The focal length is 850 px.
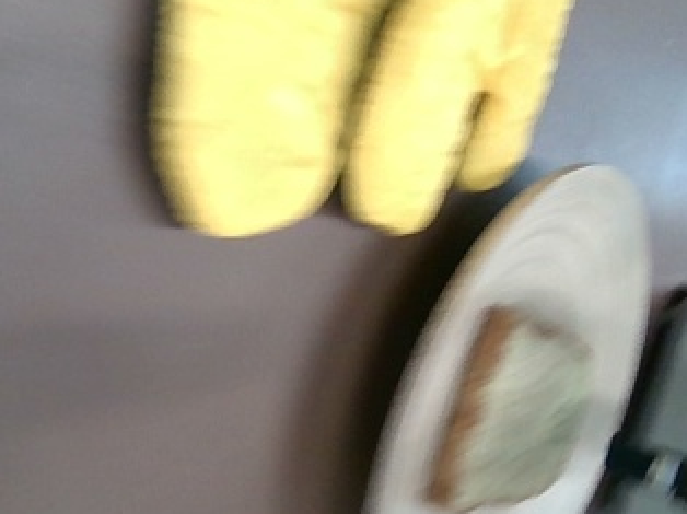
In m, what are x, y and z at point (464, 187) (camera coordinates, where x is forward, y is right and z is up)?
(0.442, 0.059, 0.034)

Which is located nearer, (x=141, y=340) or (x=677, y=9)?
(x=141, y=340)

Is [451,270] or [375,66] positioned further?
[451,270]

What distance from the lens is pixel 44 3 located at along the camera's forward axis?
0.769ft

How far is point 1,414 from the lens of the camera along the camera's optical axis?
247 millimetres

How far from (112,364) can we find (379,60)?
153 mm

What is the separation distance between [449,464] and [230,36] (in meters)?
0.296

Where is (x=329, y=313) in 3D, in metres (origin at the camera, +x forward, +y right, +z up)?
(0.382, -0.007, -0.026)

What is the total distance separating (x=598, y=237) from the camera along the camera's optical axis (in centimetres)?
57.2

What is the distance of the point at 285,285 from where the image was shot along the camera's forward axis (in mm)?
350

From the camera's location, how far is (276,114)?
11.85 inches

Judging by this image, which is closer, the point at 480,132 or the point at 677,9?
the point at 480,132

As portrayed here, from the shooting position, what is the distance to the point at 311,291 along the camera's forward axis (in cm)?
36.7

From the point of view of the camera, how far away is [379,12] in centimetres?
33.9

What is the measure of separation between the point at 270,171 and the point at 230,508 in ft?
0.486

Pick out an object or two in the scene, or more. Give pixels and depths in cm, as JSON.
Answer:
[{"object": "plate", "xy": [583, 270], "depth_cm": 57.6}]

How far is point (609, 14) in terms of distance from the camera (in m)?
0.547

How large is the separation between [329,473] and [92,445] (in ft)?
0.525
